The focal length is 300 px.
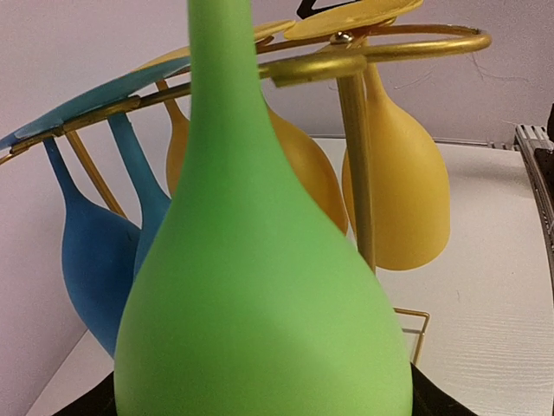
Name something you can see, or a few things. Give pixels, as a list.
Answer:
- green wine glass [260,303]

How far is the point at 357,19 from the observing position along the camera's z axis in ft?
0.418

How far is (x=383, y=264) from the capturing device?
7.58 inches

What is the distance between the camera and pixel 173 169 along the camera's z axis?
0.242m

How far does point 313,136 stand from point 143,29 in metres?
0.498

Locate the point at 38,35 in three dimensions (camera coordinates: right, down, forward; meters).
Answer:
(-0.387, -0.280, 0.333)

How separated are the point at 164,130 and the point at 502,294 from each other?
0.692 meters

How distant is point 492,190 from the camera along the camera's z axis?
43.1 cm

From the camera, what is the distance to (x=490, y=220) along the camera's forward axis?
386 millimetres

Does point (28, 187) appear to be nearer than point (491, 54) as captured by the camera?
Yes

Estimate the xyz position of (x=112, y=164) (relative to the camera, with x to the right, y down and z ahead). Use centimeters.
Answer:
(-30.4, -7.6, 51.3)

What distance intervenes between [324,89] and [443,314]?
56.9cm

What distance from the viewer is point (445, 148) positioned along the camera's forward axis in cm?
56.0

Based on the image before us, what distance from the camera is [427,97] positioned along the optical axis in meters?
0.578

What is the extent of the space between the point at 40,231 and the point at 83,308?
36.6 centimetres

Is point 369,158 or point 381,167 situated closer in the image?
point 369,158

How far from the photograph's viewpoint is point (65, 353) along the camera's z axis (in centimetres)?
42.2

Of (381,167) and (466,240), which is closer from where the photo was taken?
(381,167)
